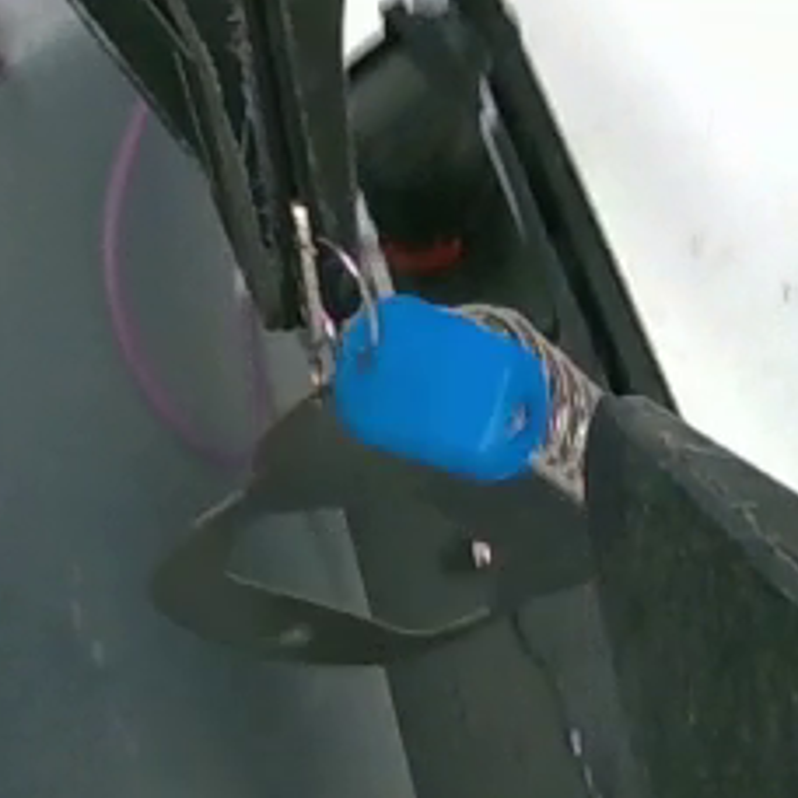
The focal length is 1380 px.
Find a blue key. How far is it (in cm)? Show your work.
Location: (435, 390)
Edge pixels: (336, 351), (547, 426)
Size in pixels = sqrt((547 - 336)^2 + (426 - 351)^2) = 224 px
Physical size ≈ 3.2 cm
Distance = focal length * physical size / size in pixels = 1380 * 3.2 / 224 = 19.7 cm
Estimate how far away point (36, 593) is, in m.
0.69
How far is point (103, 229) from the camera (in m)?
0.80
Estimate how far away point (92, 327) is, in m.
0.76
